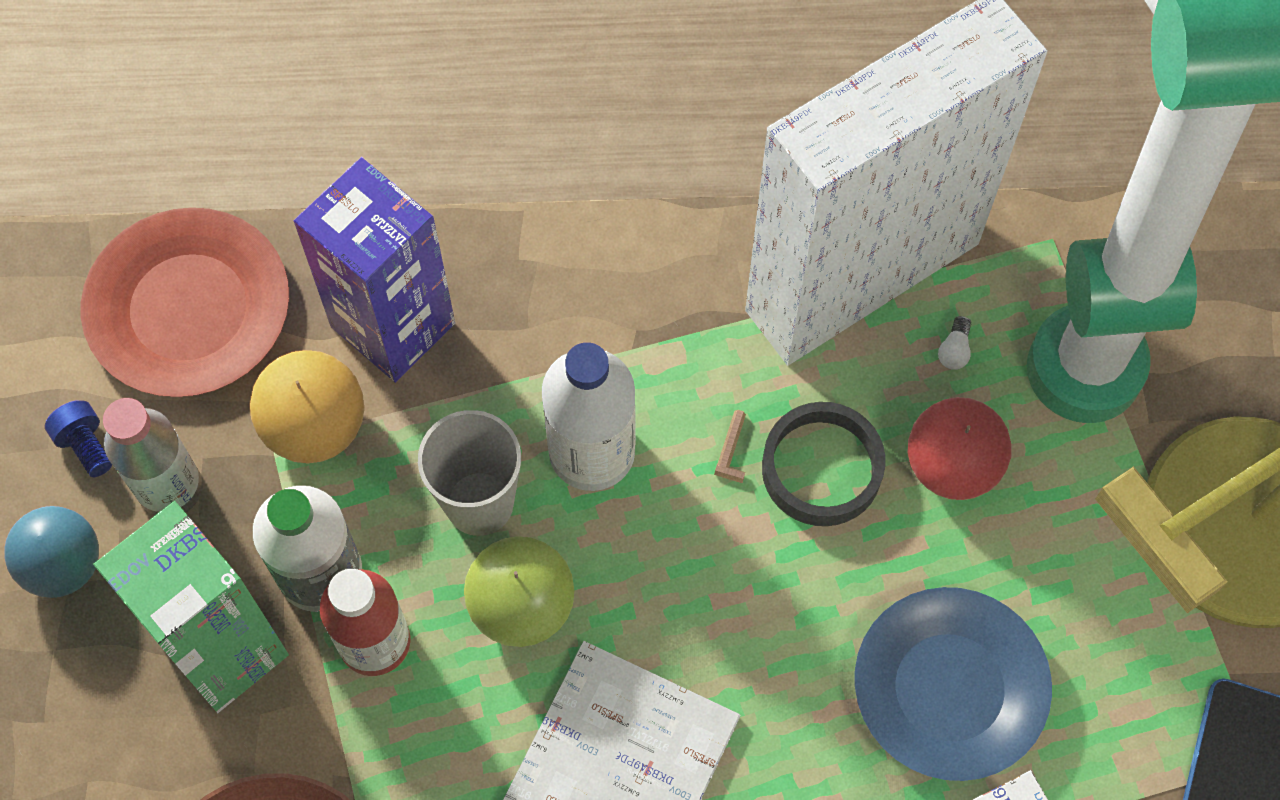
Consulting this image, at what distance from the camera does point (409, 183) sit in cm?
235.1

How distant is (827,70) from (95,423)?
45.70 inches

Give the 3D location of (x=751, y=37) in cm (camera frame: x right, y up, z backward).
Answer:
(13.4, 43.6, -242.5)

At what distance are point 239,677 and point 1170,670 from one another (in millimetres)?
675

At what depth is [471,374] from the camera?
1.561 m

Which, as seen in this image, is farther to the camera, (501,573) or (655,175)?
(655,175)

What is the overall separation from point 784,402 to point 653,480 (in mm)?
119

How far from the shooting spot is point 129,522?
4.975ft

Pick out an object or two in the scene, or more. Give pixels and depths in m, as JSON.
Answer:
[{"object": "plate", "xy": [953, 683], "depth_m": 1.466}, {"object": "ball", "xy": [51, 551], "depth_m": 1.441}]

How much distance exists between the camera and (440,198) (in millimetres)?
2344

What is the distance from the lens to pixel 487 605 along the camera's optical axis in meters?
1.425

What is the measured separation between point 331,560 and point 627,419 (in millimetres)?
230

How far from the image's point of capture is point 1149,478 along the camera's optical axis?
4.971 feet

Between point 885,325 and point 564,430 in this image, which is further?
point 885,325

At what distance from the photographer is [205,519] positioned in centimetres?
151.7

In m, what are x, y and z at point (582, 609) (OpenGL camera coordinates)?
(-0.043, -0.155, -1.491)

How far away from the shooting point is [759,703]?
1.465 metres

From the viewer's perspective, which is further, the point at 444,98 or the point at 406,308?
the point at 444,98
